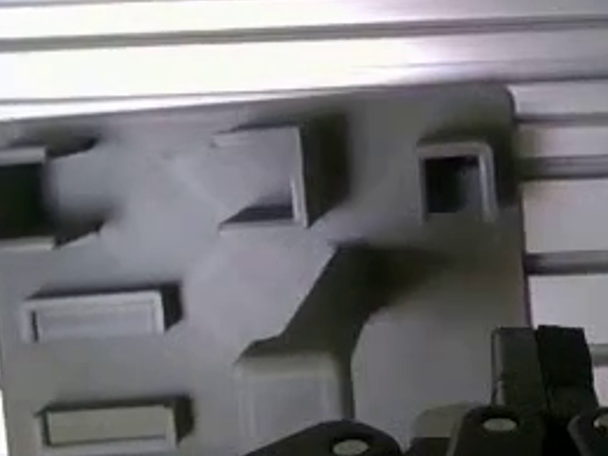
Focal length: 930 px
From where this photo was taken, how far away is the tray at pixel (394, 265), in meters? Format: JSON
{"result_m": 0.377}
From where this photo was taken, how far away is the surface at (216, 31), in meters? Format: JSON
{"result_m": 0.379}
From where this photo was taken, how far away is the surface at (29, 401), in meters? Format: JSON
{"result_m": 0.410}
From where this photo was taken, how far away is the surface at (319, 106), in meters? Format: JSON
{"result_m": 0.372}
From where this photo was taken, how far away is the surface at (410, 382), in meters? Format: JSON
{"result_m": 0.384}
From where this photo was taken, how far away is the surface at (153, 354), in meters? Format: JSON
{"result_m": 0.398}
